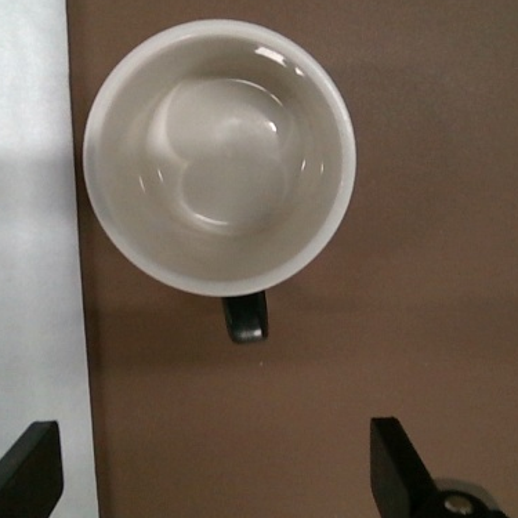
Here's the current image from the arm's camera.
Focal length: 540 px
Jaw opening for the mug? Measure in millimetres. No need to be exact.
99

